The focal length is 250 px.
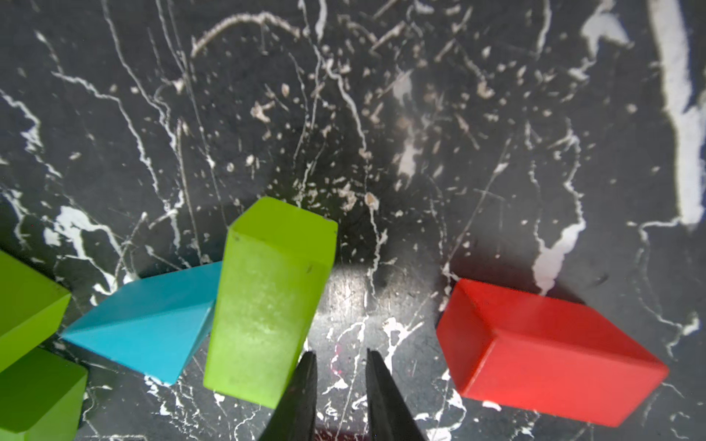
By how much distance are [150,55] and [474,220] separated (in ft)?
0.40

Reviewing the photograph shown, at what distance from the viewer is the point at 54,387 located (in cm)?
11.7

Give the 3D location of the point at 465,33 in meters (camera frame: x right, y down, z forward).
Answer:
(0.036, -0.052, 0.073)

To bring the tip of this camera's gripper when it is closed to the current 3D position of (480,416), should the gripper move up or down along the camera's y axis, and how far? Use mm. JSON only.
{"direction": "down", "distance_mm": 45}

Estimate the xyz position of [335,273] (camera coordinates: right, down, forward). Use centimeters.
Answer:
(-0.4, 2.0, 10.3)

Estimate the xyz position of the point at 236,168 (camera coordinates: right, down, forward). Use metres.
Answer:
(-0.039, -0.018, 0.090)

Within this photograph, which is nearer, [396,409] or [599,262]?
[396,409]

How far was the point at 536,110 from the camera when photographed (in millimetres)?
79

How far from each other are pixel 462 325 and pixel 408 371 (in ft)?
0.15

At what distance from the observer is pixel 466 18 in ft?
0.23

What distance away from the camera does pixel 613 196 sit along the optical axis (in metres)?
0.09

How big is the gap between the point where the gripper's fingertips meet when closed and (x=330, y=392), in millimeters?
47

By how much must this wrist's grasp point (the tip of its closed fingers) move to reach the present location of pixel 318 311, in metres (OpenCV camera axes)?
(-0.012, -0.014, 0.015)

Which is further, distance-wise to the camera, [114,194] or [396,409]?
[114,194]

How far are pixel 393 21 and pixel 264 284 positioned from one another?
3.15 inches

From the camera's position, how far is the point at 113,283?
11.0 centimetres

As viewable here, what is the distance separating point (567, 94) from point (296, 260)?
0.313ft

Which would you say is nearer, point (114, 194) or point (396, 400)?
point (396, 400)

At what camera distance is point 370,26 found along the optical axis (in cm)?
7.3

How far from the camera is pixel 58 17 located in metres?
0.08

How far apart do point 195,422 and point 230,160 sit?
5.79 inches

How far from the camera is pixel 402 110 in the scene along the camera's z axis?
0.08 m

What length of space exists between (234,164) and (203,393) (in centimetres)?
12.1

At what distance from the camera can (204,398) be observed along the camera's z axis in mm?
135

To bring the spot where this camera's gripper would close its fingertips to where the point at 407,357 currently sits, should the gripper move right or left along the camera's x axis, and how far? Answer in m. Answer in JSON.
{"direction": "right", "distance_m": 0.029}
